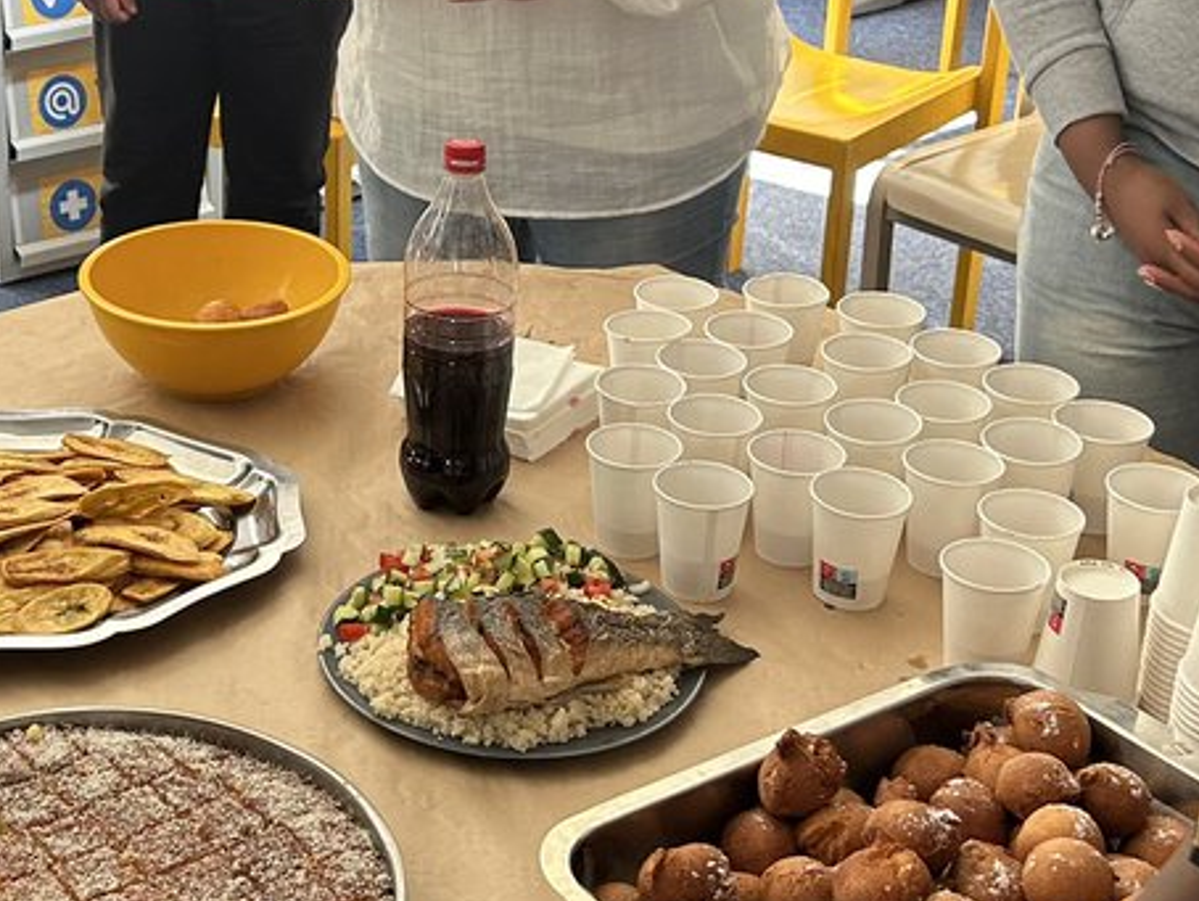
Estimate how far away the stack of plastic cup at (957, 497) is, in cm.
153.0
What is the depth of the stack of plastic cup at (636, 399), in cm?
166.7
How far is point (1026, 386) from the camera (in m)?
1.699
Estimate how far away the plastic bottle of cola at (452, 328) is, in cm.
160.6
